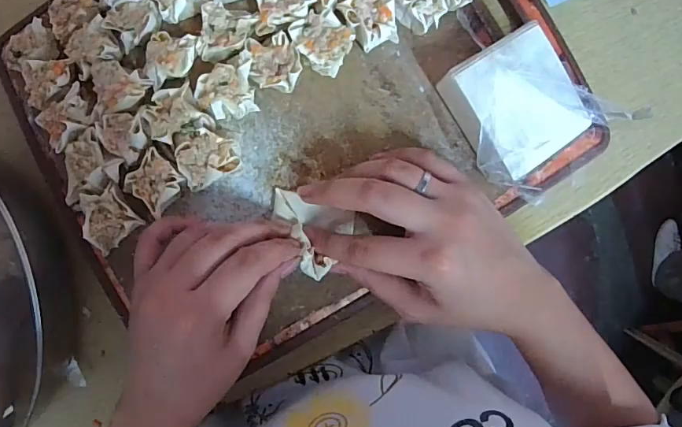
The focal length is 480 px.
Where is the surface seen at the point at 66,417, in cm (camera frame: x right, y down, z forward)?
(-20.6, 15.2, 29.7)

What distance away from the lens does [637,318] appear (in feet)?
4.83

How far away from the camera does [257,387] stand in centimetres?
32.5

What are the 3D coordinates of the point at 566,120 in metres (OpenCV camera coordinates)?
(0.151, -0.063, 0.293)

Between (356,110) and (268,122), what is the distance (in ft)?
0.19

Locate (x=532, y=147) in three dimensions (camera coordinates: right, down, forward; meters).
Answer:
(0.123, -0.043, 0.292)

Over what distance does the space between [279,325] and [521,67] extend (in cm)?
22.9

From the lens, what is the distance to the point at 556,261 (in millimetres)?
1431

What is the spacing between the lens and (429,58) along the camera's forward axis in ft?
1.03

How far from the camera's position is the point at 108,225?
0.883 ft

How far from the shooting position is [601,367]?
0.30 meters

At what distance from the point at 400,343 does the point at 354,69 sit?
0.640ft

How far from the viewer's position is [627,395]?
31.2 centimetres

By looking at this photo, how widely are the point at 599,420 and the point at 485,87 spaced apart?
263 mm

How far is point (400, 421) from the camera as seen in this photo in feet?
0.80

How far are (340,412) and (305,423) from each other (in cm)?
2.1

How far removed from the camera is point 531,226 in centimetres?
34.2
